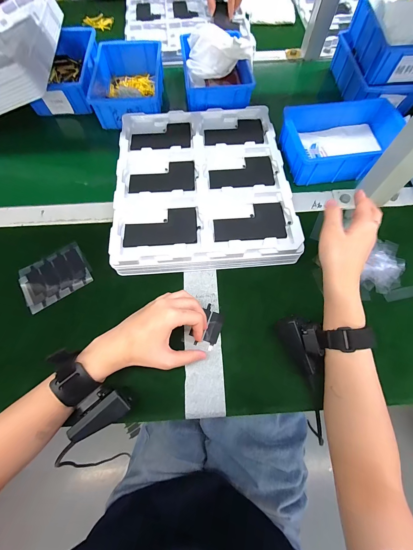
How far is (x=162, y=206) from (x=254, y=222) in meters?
0.144

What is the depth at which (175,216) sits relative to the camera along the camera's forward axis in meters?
0.371

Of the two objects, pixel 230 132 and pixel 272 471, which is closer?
pixel 272 471

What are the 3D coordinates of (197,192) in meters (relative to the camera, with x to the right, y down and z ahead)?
(-0.014, -0.131, 0.385)

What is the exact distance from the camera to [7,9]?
0.502 m

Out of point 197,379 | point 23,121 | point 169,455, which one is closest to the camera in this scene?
point 197,379

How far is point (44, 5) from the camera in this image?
1.534ft

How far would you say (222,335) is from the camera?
1.102 feet

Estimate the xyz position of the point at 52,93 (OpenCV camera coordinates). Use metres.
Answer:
(-0.295, -0.346, 0.462)

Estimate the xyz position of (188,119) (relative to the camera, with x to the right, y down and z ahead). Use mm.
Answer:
(-34, -294, 457)

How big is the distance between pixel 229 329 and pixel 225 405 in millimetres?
95

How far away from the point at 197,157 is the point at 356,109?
32.1cm

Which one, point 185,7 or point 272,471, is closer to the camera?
point 272,471

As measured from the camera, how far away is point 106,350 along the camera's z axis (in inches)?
10.83

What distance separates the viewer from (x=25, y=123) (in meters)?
0.525

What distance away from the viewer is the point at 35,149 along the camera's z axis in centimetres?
58.9

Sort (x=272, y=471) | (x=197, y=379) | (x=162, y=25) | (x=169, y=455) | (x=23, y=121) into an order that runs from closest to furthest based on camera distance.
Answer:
(x=197, y=379) → (x=272, y=471) → (x=169, y=455) → (x=23, y=121) → (x=162, y=25)

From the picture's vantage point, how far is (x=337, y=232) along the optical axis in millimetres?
281

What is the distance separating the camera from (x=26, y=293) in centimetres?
35.9

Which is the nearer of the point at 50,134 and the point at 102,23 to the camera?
the point at 50,134

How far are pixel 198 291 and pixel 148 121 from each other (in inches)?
13.42

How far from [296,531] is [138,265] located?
0.498 m

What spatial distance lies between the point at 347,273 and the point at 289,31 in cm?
74.1
